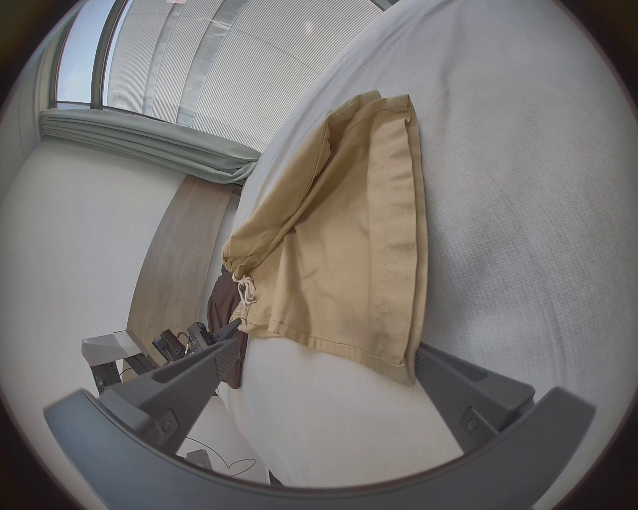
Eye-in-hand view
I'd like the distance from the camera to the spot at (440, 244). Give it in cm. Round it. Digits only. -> 10
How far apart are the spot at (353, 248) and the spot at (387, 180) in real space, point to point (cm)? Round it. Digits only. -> 7
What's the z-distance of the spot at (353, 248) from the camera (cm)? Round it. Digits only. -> 17
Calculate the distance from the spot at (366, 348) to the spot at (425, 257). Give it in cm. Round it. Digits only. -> 8
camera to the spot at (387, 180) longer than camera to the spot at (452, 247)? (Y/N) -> Y.
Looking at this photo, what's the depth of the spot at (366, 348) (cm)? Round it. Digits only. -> 12
